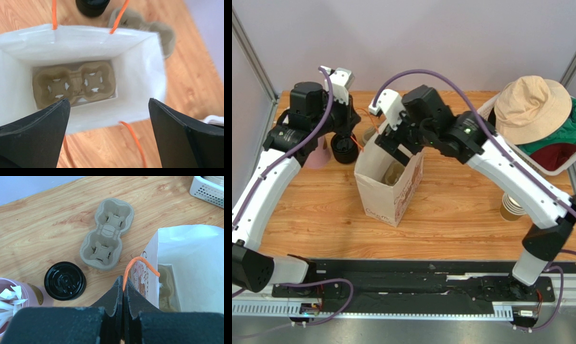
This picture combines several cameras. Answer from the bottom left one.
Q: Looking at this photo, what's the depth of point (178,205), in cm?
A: Around 52.5 centimeters.
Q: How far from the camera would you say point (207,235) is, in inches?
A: 8.8 inches or so.
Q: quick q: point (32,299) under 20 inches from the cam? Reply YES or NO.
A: YES
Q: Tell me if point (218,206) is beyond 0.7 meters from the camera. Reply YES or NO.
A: NO
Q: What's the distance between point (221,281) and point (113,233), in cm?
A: About 28.1 centimeters, straight-line.
